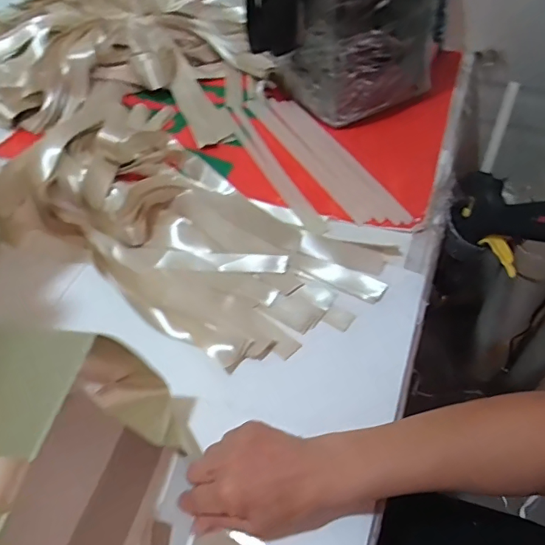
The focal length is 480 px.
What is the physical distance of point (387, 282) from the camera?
1.641ft

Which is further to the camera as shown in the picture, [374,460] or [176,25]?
[176,25]

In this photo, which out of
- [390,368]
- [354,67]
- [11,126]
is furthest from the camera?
[11,126]

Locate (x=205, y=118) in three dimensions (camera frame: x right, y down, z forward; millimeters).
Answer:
(-89, -212, 725)

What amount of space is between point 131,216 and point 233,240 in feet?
0.39

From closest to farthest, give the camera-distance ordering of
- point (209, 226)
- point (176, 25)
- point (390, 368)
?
point (390, 368)
point (209, 226)
point (176, 25)

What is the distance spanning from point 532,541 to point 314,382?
25.3cm

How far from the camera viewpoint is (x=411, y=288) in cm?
49.4

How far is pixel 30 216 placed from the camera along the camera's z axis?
60.5 cm

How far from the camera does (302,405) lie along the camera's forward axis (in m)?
0.43

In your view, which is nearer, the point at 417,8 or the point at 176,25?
the point at 417,8

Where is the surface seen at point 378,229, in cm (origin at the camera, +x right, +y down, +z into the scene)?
(12.4, -4.8, 55.4)

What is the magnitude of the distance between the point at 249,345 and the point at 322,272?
0.12m

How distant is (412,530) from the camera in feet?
1.41

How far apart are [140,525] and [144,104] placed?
23.43 inches

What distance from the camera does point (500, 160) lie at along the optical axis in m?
0.83

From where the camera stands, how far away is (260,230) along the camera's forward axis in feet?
1.83

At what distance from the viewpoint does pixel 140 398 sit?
0.39m

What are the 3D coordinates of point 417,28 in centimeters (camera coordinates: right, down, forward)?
(19.3, -31.3, 65.1)

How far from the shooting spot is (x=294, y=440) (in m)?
0.35

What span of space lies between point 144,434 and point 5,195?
0.40 meters

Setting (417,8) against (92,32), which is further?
(92,32)

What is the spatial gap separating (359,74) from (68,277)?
0.44m
